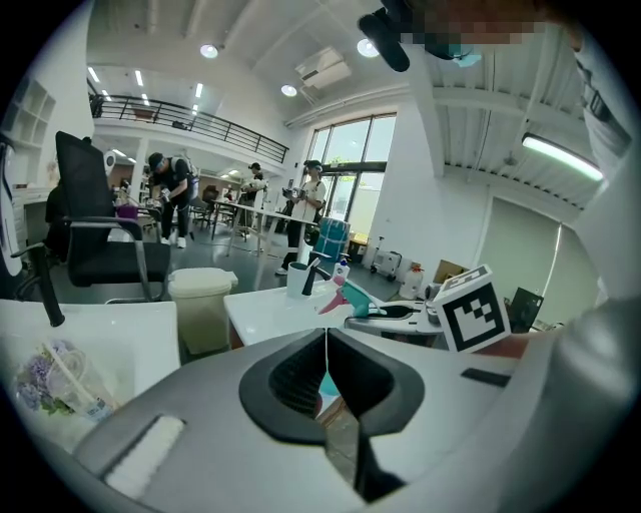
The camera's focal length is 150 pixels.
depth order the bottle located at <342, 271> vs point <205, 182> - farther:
Point <205, 182>
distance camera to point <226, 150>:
402 cm
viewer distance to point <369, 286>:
235 cm
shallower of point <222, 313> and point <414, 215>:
Point <222, 313>
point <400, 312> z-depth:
20 cm
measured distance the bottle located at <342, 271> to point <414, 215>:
296 cm
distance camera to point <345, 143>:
424 cm
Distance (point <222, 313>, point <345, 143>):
544 cm
